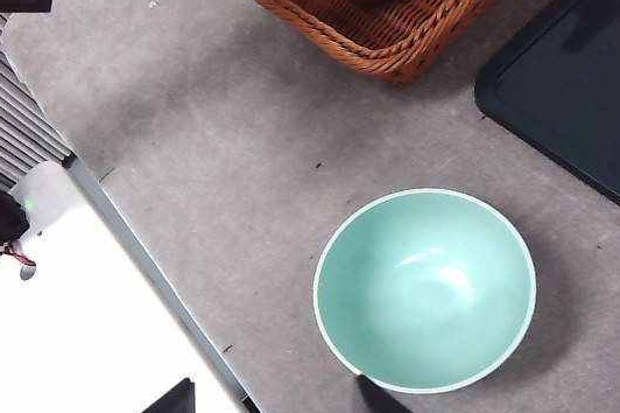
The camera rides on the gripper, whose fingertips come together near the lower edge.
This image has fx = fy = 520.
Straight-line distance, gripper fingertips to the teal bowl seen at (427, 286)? 24.3 cm
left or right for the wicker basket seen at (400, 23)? right
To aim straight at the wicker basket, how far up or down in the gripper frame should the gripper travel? 10.1 cm up
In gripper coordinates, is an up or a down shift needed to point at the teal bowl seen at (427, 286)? down
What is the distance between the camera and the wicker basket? 41.9 cm
